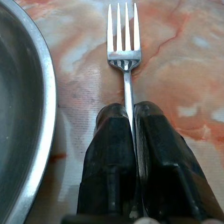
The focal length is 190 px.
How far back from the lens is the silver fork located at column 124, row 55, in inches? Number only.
5.1
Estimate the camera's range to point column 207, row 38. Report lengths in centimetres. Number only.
15.3
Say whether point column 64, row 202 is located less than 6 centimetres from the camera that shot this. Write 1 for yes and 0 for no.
0
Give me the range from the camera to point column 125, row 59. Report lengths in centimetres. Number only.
12.8
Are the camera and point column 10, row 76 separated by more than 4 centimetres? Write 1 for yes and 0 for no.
1
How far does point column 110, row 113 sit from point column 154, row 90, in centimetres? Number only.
4.4
